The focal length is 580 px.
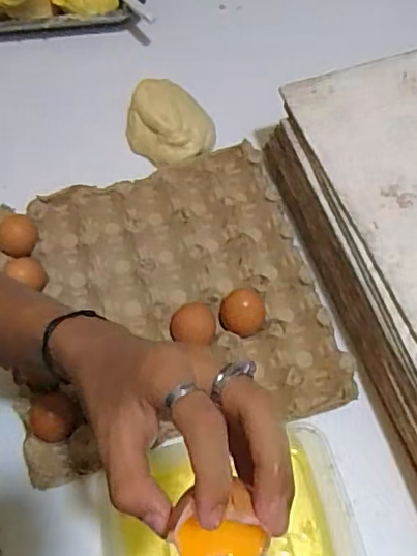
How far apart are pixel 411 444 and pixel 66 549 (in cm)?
32.8

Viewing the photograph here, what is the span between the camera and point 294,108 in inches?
24.68

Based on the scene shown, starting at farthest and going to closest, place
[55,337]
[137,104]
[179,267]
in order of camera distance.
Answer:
[137,104] → [179,267] → [55,337]

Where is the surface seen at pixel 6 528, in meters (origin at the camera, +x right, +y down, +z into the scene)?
(-0.188, 0.232, 0.533)

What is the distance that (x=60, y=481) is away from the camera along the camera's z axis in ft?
1.772

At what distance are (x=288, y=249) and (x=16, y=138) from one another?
131.4 cm

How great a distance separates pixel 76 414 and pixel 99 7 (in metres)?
0.558

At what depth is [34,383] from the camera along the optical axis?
1.766 feet

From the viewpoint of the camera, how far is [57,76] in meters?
1.634

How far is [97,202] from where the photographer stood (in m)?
0.659

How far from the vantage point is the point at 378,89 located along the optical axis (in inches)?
25.15

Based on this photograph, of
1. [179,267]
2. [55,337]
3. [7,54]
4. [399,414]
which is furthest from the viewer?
[7,54]

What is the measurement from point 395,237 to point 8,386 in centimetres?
41.1

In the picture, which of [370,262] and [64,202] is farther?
[64,202]

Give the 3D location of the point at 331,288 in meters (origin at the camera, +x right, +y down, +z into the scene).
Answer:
(0.130, 0.010, 0.636)

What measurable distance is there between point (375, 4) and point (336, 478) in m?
1.207

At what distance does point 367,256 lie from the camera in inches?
21.79

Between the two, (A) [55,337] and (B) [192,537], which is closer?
(B) [192,537]

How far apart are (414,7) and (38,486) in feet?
3.953

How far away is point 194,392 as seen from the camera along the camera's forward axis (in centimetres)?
24.8

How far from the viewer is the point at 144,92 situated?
68.1cm

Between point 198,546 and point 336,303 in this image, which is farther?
point 336,303

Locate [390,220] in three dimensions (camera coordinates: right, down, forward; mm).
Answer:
(172, -56, 571)
